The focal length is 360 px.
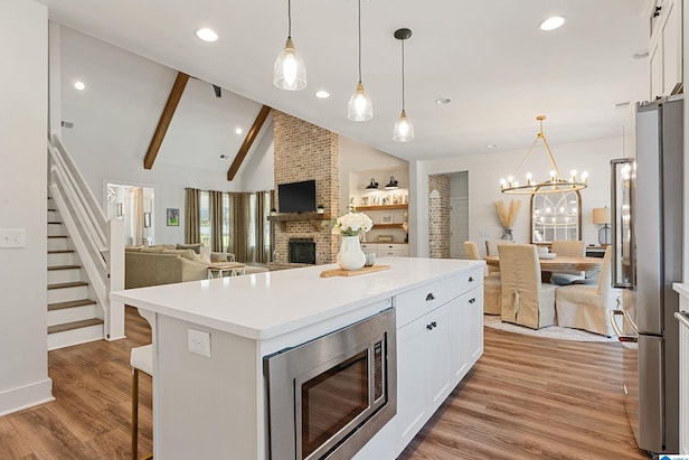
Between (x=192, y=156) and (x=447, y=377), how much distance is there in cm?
959

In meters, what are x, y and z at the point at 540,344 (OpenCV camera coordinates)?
(1.98, 1.15, 3.63)

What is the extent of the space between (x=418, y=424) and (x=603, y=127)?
5609 millimetres

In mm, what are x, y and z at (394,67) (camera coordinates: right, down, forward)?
(474, -1551, 3455)

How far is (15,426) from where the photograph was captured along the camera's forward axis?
209 cm

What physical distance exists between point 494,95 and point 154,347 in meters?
4.22

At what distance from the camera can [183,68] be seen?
353cm

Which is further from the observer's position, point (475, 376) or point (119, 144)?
point (119, 144)

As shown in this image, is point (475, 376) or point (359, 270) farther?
point (475, 376)

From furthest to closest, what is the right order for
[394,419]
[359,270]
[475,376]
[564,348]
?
[564,348]
[475,376]
[359,270]
[394,419]

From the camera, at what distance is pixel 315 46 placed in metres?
3.06

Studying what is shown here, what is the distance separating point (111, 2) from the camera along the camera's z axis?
2461 millimetres

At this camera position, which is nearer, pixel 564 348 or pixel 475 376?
pixel 475 376

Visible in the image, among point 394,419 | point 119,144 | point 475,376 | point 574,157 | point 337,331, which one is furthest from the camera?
point 119,144

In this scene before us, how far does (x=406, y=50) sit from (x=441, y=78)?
726 millimetres

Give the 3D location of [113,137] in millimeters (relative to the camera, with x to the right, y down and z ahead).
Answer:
(-5378, -2159, 8369)

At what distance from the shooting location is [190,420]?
1.25 metres

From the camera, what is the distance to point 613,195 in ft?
7.23

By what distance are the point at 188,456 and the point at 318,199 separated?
748cm

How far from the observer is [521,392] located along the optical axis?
256cm

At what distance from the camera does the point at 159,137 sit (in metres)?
8.78

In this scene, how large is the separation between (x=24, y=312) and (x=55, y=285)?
1828mm

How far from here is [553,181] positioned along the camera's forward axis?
458 cm
